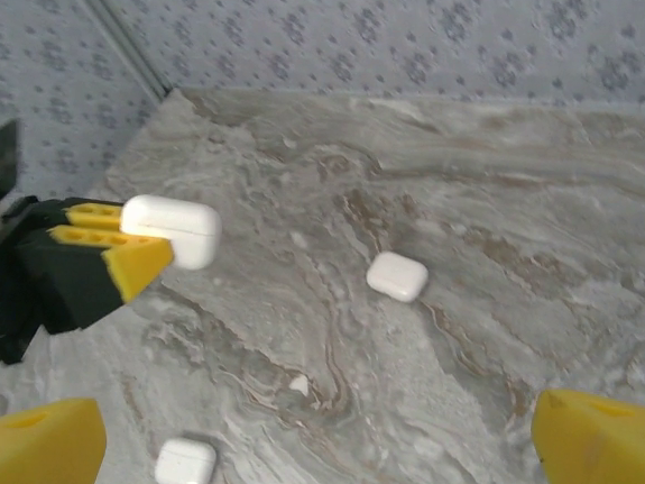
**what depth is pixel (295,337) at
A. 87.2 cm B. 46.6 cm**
B.

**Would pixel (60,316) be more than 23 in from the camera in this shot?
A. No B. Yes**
A.

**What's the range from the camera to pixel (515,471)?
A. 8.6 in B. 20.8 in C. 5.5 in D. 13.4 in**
D.

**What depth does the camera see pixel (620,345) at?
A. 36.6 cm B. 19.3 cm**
A.

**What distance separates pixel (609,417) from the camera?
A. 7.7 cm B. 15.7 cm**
A.

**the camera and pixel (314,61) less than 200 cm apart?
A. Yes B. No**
A.

